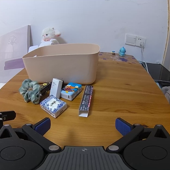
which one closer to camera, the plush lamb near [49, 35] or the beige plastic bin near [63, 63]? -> the beige plastic bin
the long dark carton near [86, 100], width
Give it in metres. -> 0.024 metres
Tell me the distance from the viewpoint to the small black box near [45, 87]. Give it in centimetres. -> 33.1 centimetres
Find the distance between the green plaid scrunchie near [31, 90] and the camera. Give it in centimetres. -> 29.6 centimetres
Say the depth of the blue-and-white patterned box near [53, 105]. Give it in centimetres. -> 25.7 centimetres
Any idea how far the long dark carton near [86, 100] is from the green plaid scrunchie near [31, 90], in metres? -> 0.183 metres
